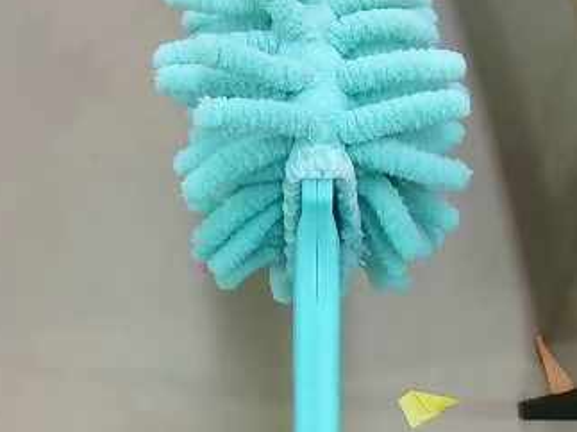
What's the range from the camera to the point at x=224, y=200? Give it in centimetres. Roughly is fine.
~14 centimetres
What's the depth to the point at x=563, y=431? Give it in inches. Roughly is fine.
~14 inches
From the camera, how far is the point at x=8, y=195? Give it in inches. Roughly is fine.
~15 inches
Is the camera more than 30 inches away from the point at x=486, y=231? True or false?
false
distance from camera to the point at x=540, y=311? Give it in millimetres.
~380 millimetres
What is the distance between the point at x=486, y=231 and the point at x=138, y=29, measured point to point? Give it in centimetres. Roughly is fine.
~26 centimetres
